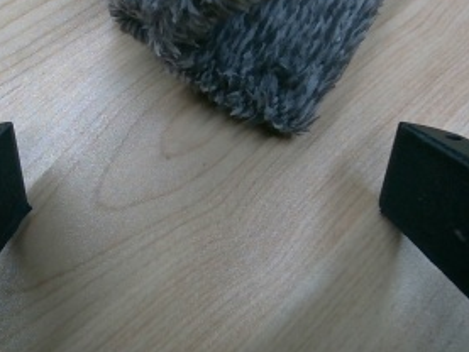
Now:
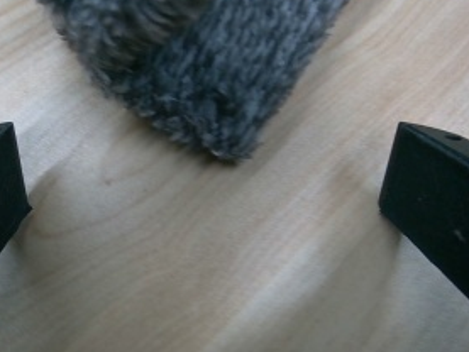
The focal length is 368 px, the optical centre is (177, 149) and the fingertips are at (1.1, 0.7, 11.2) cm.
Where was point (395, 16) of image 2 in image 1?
out of view
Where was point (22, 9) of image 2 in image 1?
out of view
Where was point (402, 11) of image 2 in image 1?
out of view
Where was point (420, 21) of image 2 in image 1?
[459, 3]
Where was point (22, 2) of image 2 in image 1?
out of view
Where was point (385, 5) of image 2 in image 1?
out of view
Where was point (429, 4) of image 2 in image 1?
out of view
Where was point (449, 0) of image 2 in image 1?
out of view
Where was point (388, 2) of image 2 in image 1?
out of view
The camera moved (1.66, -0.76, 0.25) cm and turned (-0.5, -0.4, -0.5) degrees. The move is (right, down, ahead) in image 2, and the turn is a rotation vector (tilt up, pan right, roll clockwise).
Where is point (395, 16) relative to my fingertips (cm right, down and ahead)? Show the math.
In image 1: out of view, so can't triangulate
Depth ≈ 11.9 cm
Right of the camera = (x - centre x) × depth / focal length = (395 - 177) × 11.9 / 368 = 7.0 cm
Down from the camera = (y - centre y) × depth / focal length = (16 - 149) × 11.9 / 368 = -4.3 cm
Offset = (right, down, depth) - fingertips = (7.0, -4.3, 11.9) - (1.1, 0.7, 11.2) = (5.9, -5.0, 0.7) cm
If I closed now, would that point be between the fingertips? no
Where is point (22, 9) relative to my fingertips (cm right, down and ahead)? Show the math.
In image 1: out of view, so can't triangulate
Depth ≈ 11.9 cm
Right of the camera = (x - centre x) × depth / focal length = (22 - 177) × 11.9 / 368 = -5.0 cm
Down from the camera = (y - centre y) × depth / focal length = (9 - 149) × 11.9 / 368 = -4.5 cm
Offset = (right, down, depth) - fingertips = (-5.0, -4.5, 11.9) - (1.1, 0.7, 11.2) = (-6.1, -5.2, 0.7) cm
If I closed now, would that point be between the fingertips? no
